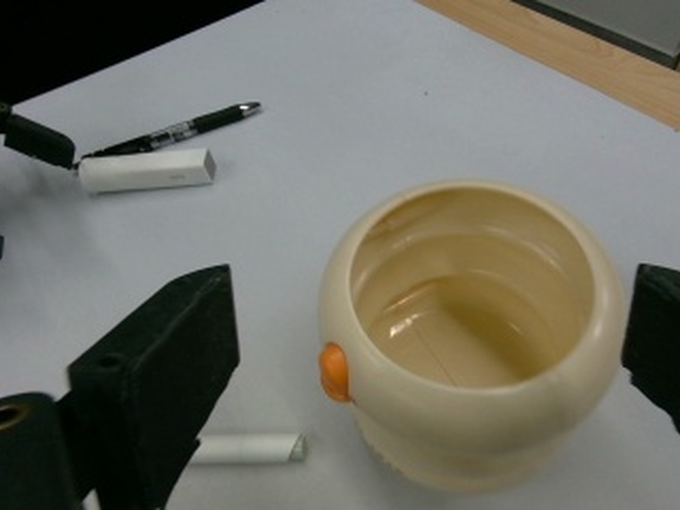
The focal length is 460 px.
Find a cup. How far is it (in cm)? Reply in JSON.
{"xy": [474, 302], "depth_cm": 21.1}
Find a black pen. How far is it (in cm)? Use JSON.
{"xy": [181, 132], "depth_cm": 35.5}
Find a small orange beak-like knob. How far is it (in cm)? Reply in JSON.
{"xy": [334, 364], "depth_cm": 13.9}
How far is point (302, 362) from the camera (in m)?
0.242
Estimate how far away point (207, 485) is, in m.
0.209
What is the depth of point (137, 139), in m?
0.350
